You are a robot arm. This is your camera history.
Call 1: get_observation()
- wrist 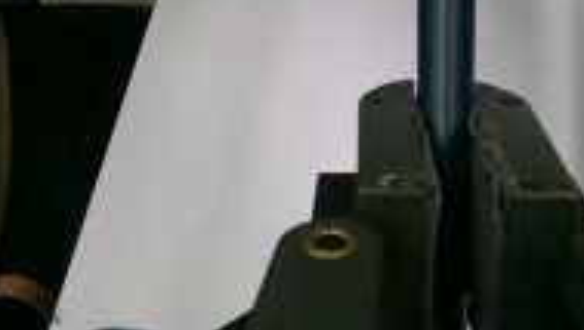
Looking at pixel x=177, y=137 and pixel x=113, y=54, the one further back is pixel x=113, y=54.
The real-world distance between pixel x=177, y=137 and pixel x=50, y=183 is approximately 0.15 m.
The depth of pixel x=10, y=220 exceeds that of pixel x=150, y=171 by 0.12 m.
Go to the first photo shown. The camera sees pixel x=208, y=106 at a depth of 0.25 m.
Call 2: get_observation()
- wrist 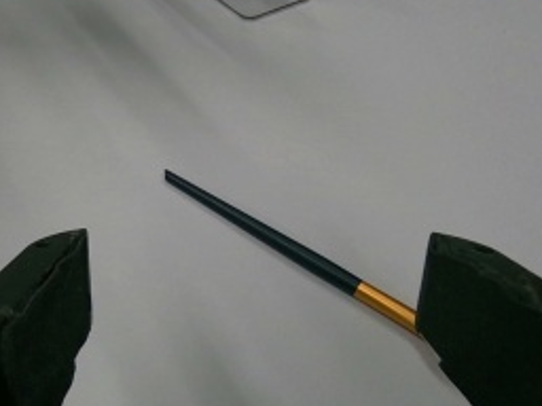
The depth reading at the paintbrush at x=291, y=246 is 0.20 m.
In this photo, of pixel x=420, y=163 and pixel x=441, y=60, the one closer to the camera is pixel x=420, y=163.
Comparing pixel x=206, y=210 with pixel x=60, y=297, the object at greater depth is pixel x=206, y=210.
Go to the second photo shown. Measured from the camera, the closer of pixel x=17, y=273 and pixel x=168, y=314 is pixel x=17, y=273.
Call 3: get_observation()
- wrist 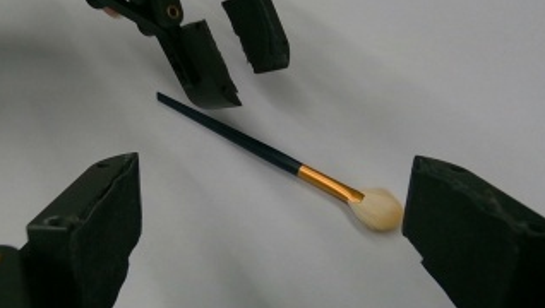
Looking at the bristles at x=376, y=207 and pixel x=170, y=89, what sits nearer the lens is the bristles at x=376, y=207.
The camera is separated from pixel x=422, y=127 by 0.23 m.
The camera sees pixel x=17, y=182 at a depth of 0.20 m.
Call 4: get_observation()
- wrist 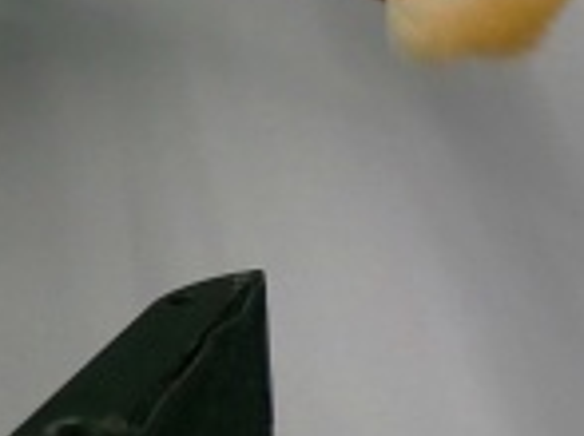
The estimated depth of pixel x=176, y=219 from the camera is 0.29 m.
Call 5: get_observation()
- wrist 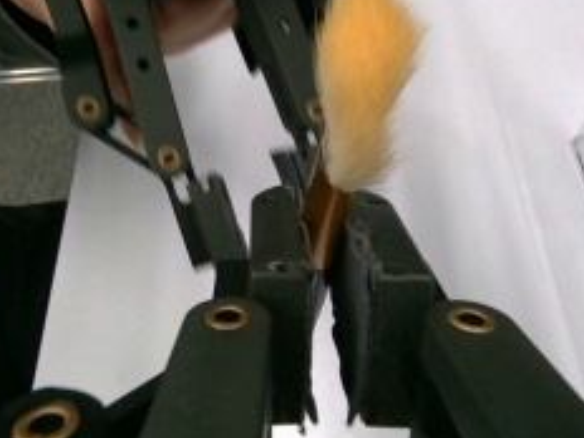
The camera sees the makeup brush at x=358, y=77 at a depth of 0.07 m.
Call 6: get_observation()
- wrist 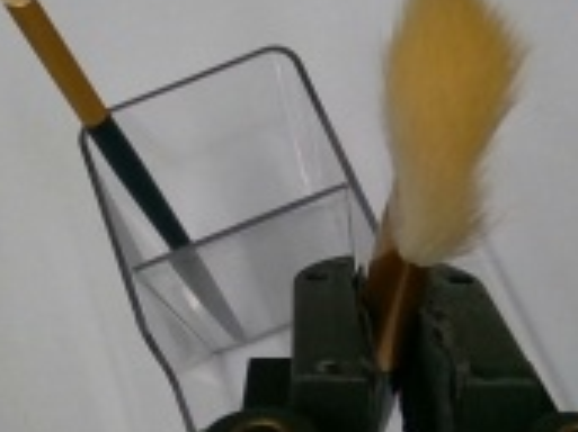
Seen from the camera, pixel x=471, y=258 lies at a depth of 0.27 m.
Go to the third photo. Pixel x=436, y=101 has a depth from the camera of 0.24 m.
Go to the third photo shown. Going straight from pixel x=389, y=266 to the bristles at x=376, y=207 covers 0.03 m.
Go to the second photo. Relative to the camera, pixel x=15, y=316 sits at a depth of 0.06 m.
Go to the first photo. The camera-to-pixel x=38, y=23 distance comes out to 0.40 m.
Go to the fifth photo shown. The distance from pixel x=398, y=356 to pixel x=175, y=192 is 0.08 m.
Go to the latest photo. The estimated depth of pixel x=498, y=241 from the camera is 0.27 m.
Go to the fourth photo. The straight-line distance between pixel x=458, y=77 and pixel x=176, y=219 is 0.11 m.
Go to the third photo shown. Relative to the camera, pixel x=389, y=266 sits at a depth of 0.17 m.
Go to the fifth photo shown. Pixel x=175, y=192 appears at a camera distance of 0.14 m.
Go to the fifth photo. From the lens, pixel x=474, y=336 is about 0.07 m away.
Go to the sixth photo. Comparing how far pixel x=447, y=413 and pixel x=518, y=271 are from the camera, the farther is pixel x=518, y=271.
